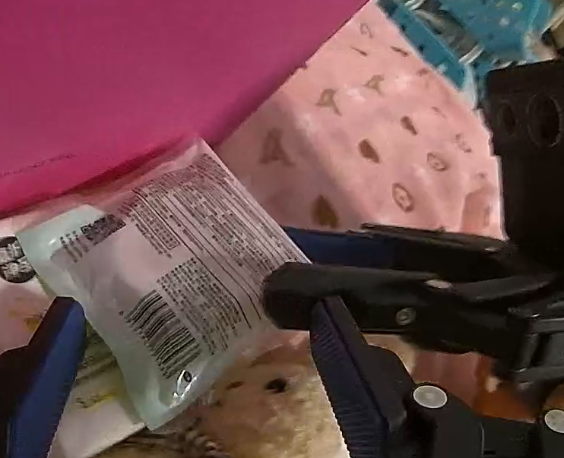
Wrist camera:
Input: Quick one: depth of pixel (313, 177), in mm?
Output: Roughly 226 mm.
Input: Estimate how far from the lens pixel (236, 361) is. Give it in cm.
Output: Roughly 12.0 cm.
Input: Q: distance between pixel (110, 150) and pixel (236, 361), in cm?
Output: Roughly 7.1 cm.
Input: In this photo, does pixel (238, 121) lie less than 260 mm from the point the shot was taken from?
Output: Yep.
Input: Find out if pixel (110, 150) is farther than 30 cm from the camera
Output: Nope.
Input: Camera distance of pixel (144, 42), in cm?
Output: Roughly 9.0 cm.
